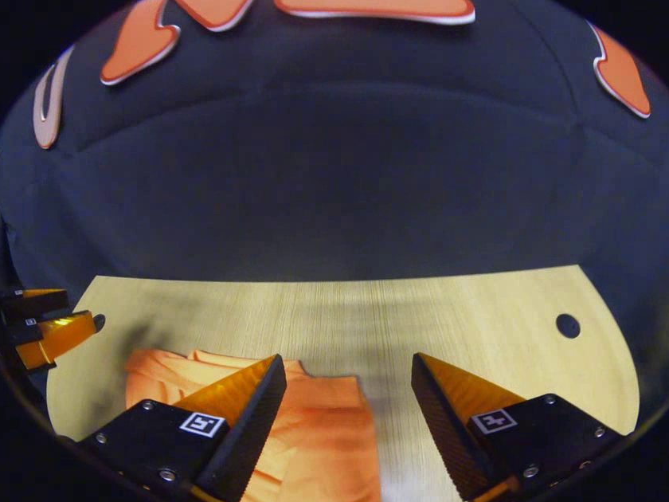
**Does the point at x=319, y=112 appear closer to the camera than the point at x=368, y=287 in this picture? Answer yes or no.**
Yes

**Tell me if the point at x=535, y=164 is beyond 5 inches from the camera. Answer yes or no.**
Yes

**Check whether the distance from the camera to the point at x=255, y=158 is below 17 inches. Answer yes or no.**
Yes

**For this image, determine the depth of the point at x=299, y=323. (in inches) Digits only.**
15

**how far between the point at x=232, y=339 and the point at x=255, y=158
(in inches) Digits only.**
12

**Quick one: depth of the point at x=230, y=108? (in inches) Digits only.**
8

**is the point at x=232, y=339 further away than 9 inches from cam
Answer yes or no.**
Yes

